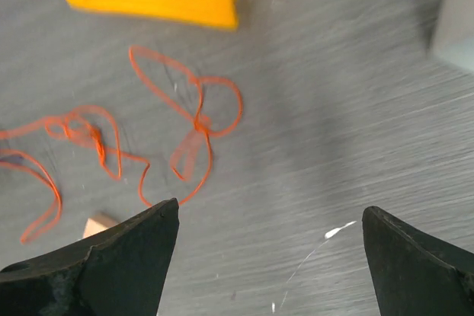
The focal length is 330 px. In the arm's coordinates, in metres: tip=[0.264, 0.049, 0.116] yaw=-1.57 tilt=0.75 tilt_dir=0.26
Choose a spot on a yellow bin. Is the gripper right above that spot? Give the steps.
Yellow bin: pixel (196, 6)
Where the gripper would land: (302, 175)
Error right in the image ≈ -0.061 m
Error up in the image ≈ 0.108 m
Image right, in the arm's axes = (cos(yaw), sin(yaw)) = (cos(-1.57), sin(-1.57)) = (0.001, -1.000)
Image up, in the arm's axes = (-sin(yaw), cos(yaw)) = (1.000, 0.001)
Move = error right × image right + error up × image up = -0.061 × (0.001, -1.000) + 0.108 × (1.000, 0.001) = (0.108, 0.061) m
New position = tip + move = (0.264, 0.049) + (0.108, 0.061) = (0.372, 0.110) m
Distance to move = √(0.108² + 0.061²) = 0.124 m
Lined up (within 0.02 m)? 0.124 ≥ 0.02, so no
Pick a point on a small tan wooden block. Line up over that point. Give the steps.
Small tan wooden block: pixel (99, 221)
Where the gripper would land: (302, 175)
Error right in the image ≈ -0.172 m
Error up in the image ≈ -0.047 m
Image right, in the arm's axes = (cos(yaw), sin(yaw)) = (cos(-1.57), sin(-1.57)) = (0.001, -1.000)
Image up, in the arm's axes = (-sin(yaw), cos(yaw)) = (1.000, 0.001)
Move = error right × image right + error up × image up = -0.172 × (0.001, -1.000) + (-0.047) × (1.000, 0.001) = (-0.047, 0.172) m
New position = tip + move = (0.264, 0.049) + (-0.047, 0.172) = (0.217, 0.221) m
Distance to move = √((-0.047)² + 0.172²) = 0.178 m
Lined up to begin with (within 0.02 m)? 0.178 ≥ 0.02, so no
